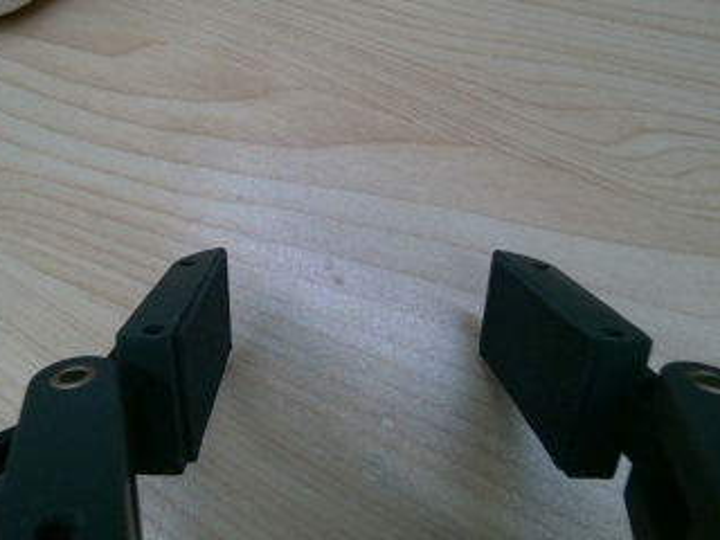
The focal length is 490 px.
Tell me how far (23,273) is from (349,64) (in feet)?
0.37

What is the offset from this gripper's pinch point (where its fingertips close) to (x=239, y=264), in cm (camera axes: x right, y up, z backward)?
(-2.9, 0.8, -0.7)

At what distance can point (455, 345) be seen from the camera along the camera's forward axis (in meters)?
0.11

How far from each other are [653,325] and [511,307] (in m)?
0.05

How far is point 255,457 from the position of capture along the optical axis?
0.321 feet

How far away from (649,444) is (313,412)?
59 mm

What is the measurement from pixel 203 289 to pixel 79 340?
0.05m

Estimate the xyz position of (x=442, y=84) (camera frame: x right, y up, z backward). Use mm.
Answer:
(24, 56, -150)

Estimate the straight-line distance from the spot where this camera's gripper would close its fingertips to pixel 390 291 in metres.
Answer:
0.009

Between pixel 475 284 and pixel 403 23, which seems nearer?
pixel 475 284

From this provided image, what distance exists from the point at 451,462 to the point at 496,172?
0.08 meters

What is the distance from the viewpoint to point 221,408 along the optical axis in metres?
0.10

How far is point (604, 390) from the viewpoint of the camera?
70 millimetres

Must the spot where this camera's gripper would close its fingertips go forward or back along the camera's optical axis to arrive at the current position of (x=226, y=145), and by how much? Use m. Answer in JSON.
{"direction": "forward", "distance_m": 0.025}

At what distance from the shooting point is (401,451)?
10.0 centimetres

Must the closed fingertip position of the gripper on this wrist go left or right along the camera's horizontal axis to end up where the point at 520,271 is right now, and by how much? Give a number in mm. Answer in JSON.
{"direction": "right", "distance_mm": 28}

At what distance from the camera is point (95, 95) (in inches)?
5.77

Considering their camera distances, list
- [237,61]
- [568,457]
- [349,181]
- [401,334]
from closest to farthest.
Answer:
[568,457] < [401,334] < [349,181] < [237,61]

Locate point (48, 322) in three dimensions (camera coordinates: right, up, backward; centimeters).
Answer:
(-7.5, -1.3, -11.0)

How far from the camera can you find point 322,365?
10.7 centimetres

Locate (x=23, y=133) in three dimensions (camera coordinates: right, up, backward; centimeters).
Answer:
(-10.2, 4.1, -13.9)

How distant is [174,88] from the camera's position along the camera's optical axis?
0.15 m

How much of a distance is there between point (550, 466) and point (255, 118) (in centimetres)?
11.6

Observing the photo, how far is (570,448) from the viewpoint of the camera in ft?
0.24

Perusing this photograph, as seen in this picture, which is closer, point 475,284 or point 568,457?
point 568,457

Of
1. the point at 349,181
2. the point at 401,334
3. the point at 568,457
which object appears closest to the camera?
the point at 568,457

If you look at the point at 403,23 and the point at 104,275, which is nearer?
the point at 104,275
